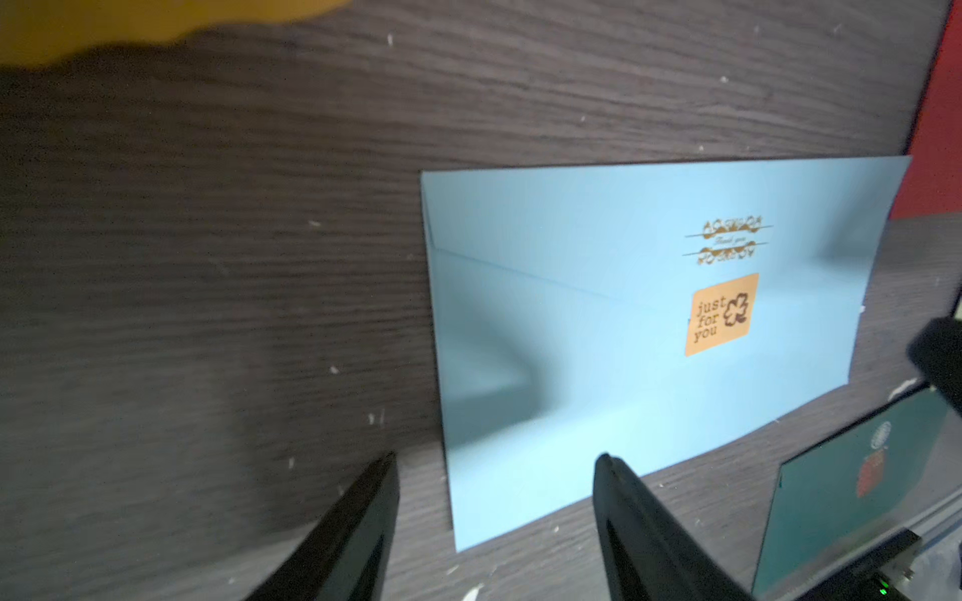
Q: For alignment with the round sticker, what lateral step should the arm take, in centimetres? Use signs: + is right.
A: +26.8
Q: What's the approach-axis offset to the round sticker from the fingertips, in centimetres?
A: 9.9
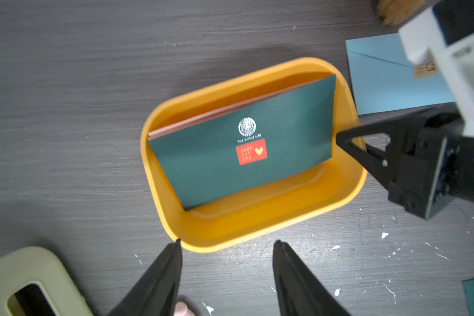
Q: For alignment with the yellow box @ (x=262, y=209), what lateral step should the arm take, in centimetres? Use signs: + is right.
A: +5.2
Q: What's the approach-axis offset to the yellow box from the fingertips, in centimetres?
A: 11.4
